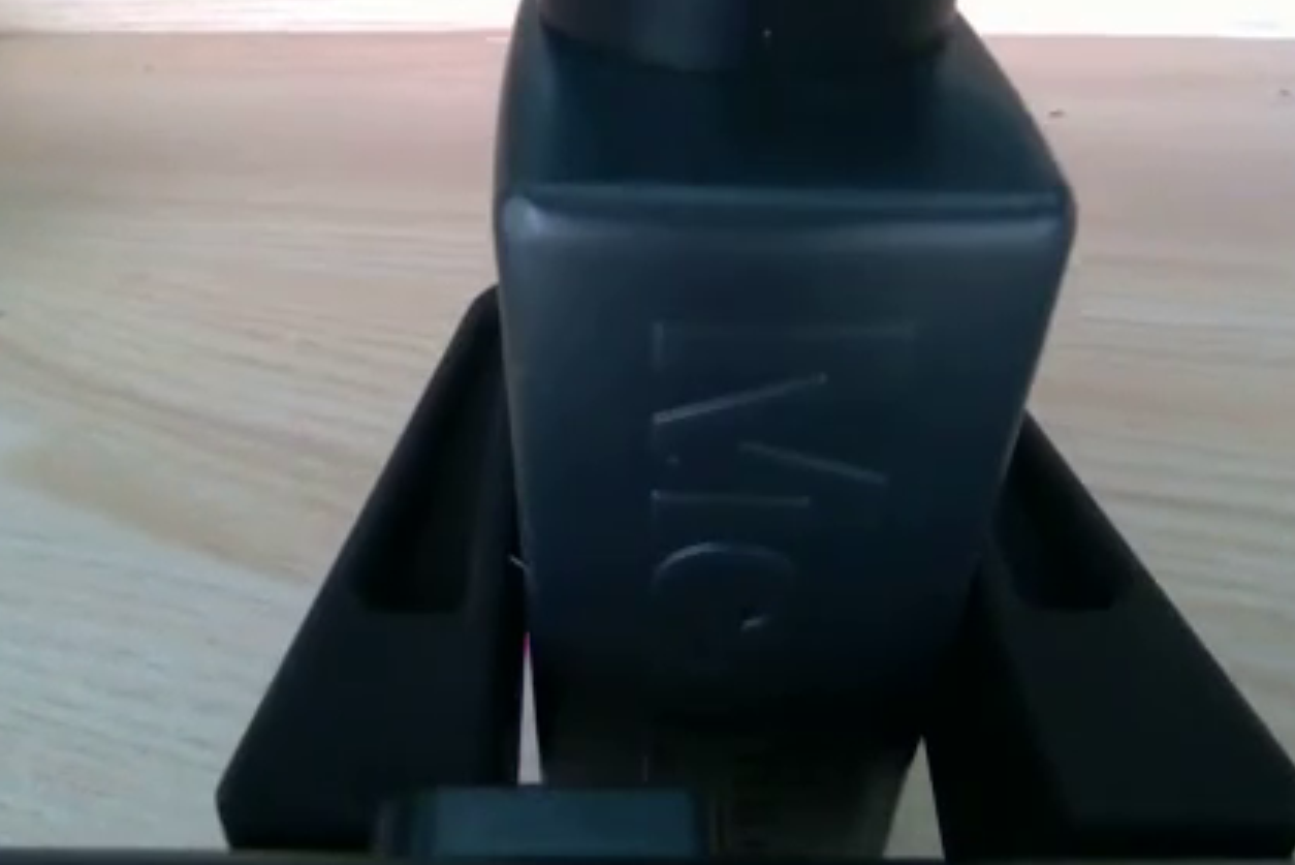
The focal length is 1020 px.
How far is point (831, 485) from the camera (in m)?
0.07
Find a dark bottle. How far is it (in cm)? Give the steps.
Location: (791, 209)
Endpoints: (500, 255), (1067, 255)
Span in pixels = 1067 - 500 = 567 px
Actual span ≈ 3.4 cm
Depth = focal length * actual span / span in pixels = 1020 * 3.4 / 567 = 6.1 cm
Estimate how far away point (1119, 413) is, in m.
0.20
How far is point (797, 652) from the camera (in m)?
0.08
